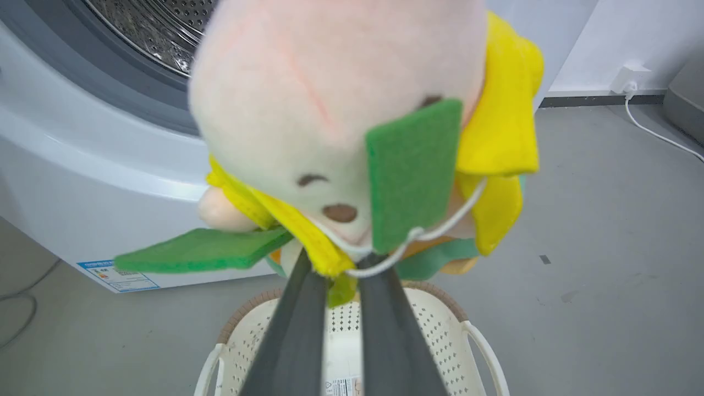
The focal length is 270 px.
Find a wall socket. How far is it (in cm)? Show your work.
Pixel: (634, 73)
Endpoints: (620, 93), (639, 65)
Size in pixels = √((639 − 620)² + (93 − 65)²) = 34 px
Physical size ≈ 11.1 cm
Depth = focal length × physical size / size in pixels = 270 × 11.1 / 34 = 88.1 cm
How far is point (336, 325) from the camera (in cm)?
41.4
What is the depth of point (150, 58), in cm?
28.5
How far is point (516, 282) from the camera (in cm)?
51.5
